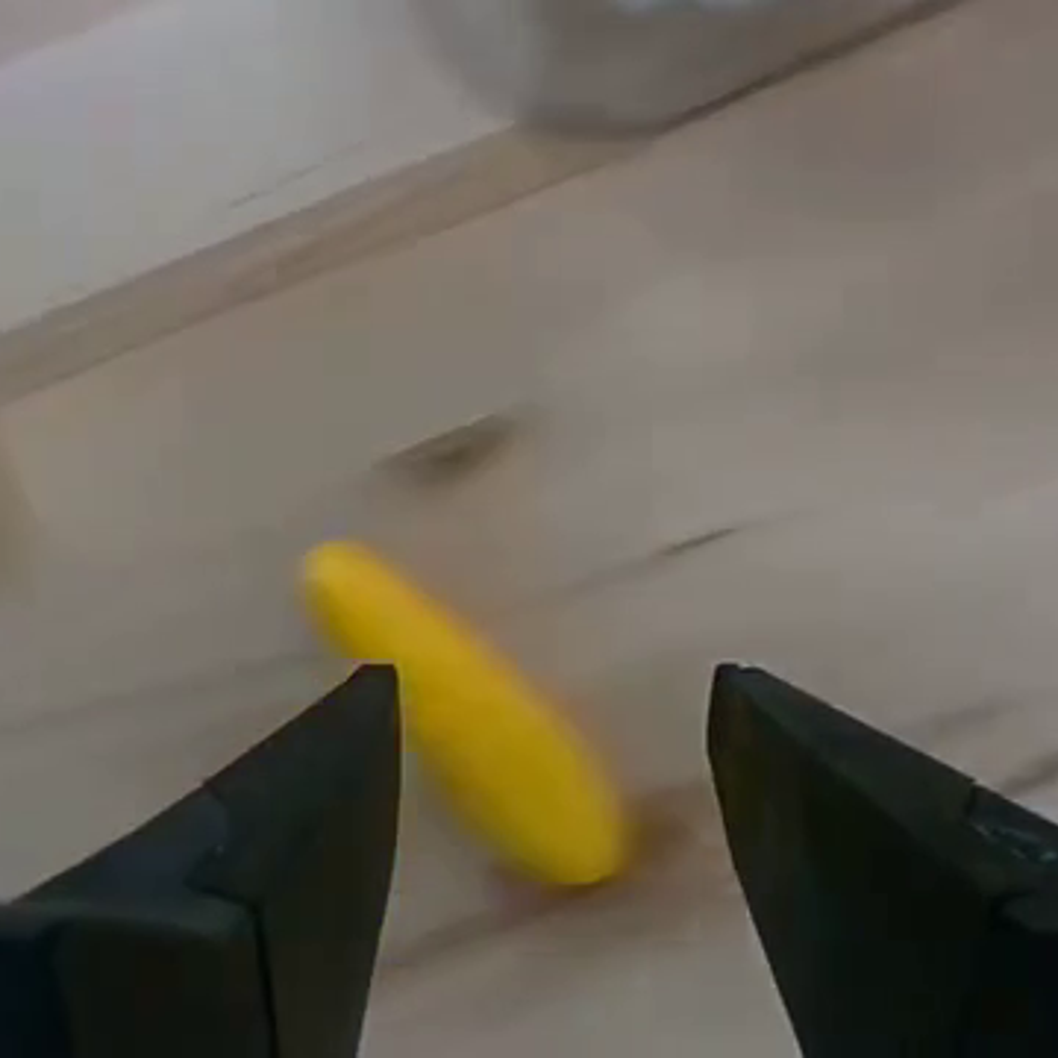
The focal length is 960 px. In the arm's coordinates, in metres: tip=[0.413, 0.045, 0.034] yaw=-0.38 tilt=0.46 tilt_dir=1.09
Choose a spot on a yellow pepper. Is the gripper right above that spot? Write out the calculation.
Yellow pepper: at (471, 721)
Going straight down, the gripper lands at: (529, 690)
Gap right in the image ≈ -0.009 m
Gap up in the image ≈ -0.005 m
Image right, in the arm's axes = (cos(yaw), sin(yaw)) = (cos(-0.38), sin(-0.38)) = (0.929, -0.371)
Image up, in the arm's axes = (-sin(yaw), cos(yaw)) = (0.371, 0.929)
Move = gap right × image right + gap up × image up = -0.009 × (0.929, -0.371) + (-0.005) × (0.371, 0.929) = (-0.010, -0.001) m
Target = tip + move = (0.413, 0.045) + (-0.010, -0.001) = (0.403, 0.044) m
Distance to move = √((-0.010)² + (-0.001)²) = 0.010 m
Lined up (within 0.02 m)? 0.010 < 0.02, so yes
